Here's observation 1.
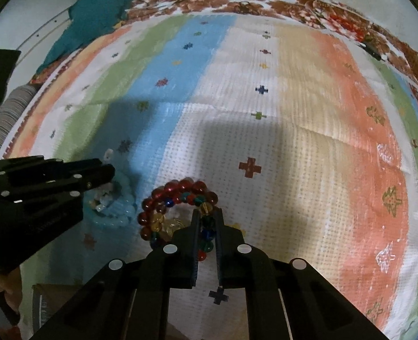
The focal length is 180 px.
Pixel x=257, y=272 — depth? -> Approximately 61 mm.
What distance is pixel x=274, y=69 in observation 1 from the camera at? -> It's roughly 216 mm from the lens.
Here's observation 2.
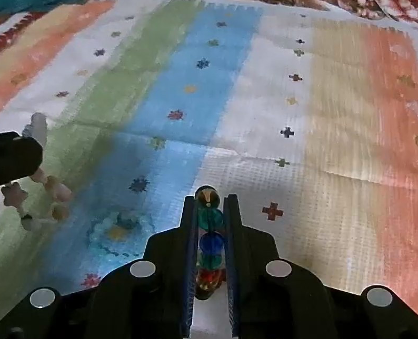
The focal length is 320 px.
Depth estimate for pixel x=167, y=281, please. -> 81 mm from the camera.
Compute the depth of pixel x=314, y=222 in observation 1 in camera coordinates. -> It's about 130 mm away.
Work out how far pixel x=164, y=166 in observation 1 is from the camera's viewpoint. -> Around 168 mm.
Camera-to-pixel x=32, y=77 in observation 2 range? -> It's roughly 482 mm from the lens.
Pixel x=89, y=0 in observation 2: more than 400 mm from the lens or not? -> Yes
